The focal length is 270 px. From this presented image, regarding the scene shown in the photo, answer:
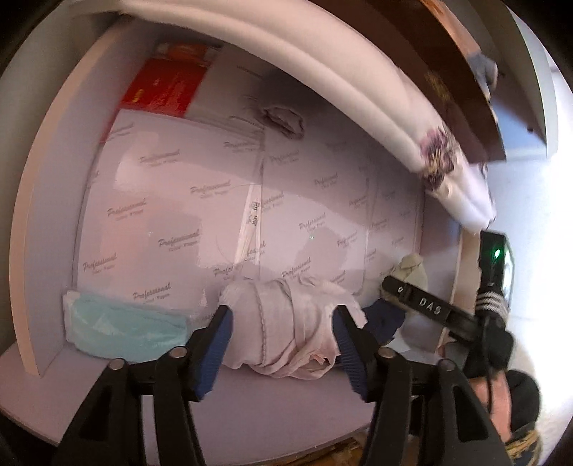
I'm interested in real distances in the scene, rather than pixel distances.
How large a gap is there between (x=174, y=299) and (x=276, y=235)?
0.111 metres

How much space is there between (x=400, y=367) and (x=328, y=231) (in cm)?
21.1

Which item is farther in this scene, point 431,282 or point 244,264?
point 431,282

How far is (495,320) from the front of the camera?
0.174 meters

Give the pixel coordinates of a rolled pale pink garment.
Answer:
[283, 323]

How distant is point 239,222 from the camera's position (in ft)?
0.728

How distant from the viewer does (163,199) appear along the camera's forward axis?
0.621 feet

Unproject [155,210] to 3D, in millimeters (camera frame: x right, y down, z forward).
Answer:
(-104, -37, 187)

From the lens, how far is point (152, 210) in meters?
0.186

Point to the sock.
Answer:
[412,269]

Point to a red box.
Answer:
[165, 86]

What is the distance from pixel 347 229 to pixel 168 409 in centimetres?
26.0

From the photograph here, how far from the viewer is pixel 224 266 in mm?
219

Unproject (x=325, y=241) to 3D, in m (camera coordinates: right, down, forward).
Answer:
(0.046, -0.015, 0.267)

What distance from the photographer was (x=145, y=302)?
0.188 metres

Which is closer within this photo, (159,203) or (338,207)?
(159,203)

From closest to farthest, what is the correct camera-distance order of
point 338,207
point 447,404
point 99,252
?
point 447,404
point 99,252
point 338,207

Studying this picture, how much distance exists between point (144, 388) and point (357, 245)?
0.267 metres

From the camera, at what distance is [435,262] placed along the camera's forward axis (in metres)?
0.341

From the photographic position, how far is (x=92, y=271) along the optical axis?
0.164 metres
